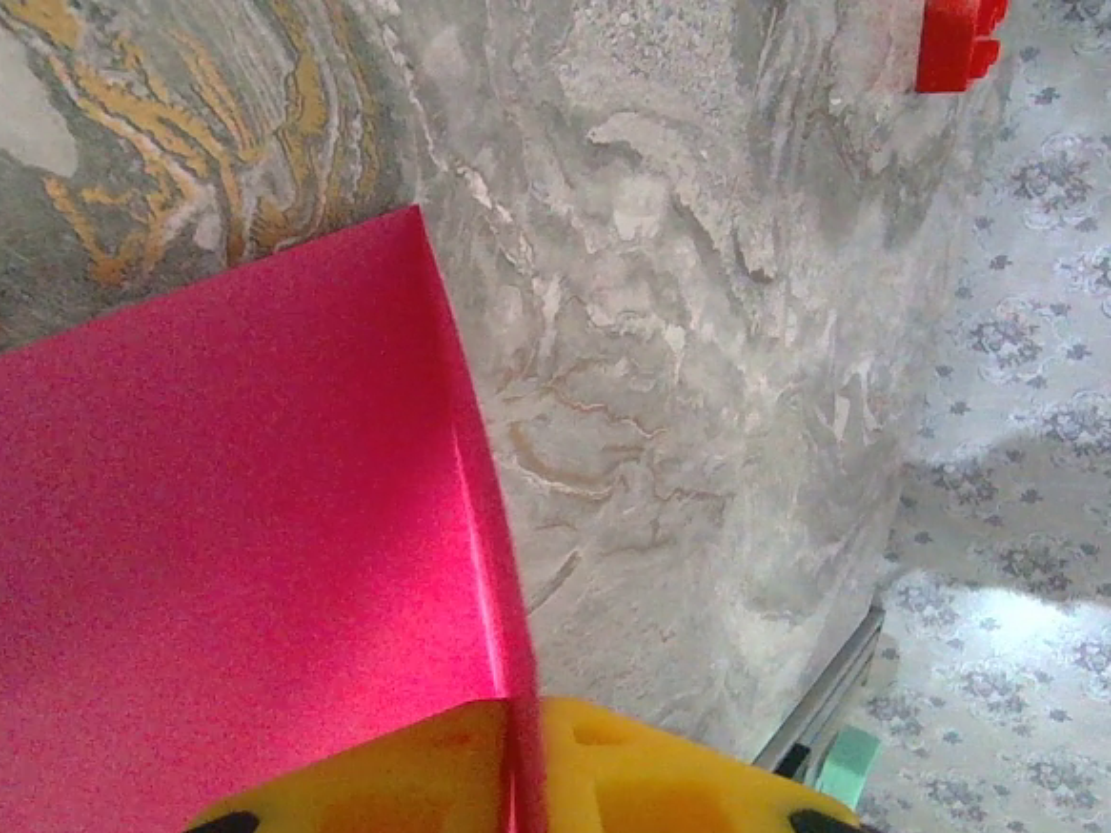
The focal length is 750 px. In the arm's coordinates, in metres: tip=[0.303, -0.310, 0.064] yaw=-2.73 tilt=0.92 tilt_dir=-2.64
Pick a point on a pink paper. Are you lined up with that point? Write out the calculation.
Pink paper: pixel (202, 557)
Going straight down, the gripper lands at: (302, 618)
Offset right in the picture ≈ -0.013 m
Offset up in the picture ≈ 0.017 m
Picture right, in the arm's axes = (cos(yaw), sin(yaw)) = (cos(-2.73), sin(-2.73)) = (-0.916, -0.400)
Picture up, in the arm's axes = (-sin(yaw), cos(yaw)) = (0.400, -0.916)
Move = offset right * picture right + offset up * picture up = -0.013 * (-0.916, -0.400) + 0.017 * (0.400, -0.916) = (0.019, -0.010) m
New position = tip + move = (0.303, -0.310) + (0.019, -0.010) = (0.322, -0.320) m
Length of the move = sqrt(0.019^2 + (-0.010)^2) = 0.021 m
Lined up (within 0.02 m)? 0.021 >= 0.02, so no
